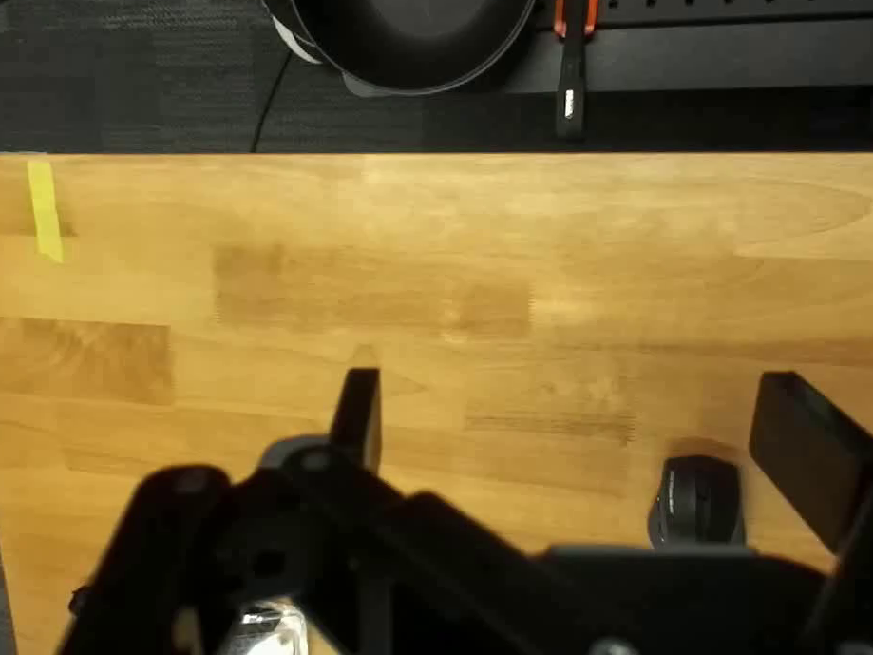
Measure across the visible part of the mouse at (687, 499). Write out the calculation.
Physical span ≈ 6.2 cm
Edges: (654, 500), (741, 499)
Apparent span = √((741 - 654)² + (500 - 499)²) = 87 px
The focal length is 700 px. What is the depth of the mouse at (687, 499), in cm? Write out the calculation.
Depth = focal length × physical span / apparent span = 700 × 6.2 / 87 = 49.9 cm
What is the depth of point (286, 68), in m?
1.349
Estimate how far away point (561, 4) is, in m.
0.490
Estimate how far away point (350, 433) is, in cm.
12.7
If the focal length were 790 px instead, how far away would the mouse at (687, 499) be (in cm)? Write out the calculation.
Depth = focal length × physical span / apparent span = 790 × 6.2 / 87 = 56.3 cm
